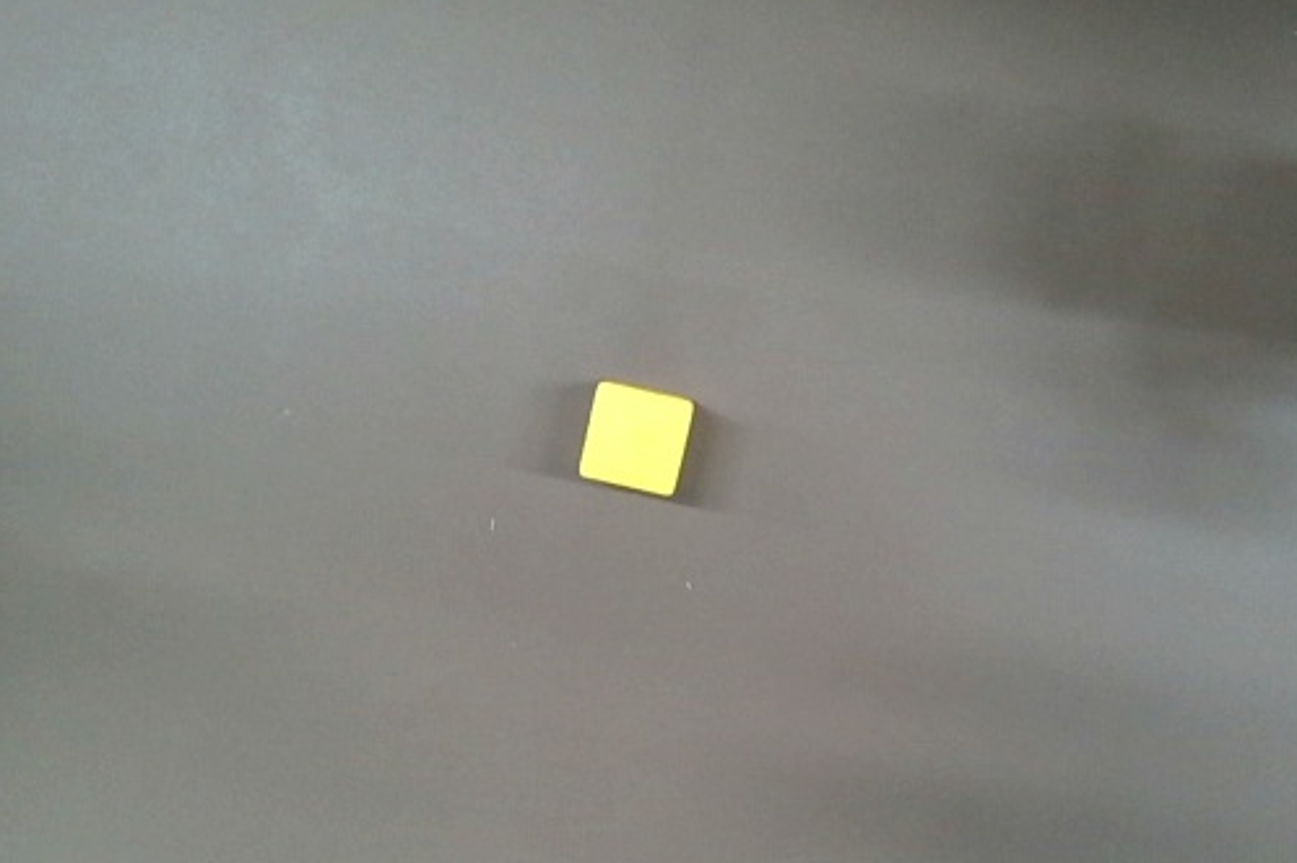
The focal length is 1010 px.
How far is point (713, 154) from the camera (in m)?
0.531
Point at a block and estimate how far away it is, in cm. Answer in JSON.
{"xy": [638, 427], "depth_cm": 50.9}
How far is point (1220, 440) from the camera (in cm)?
54.8
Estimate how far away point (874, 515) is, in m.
0.564
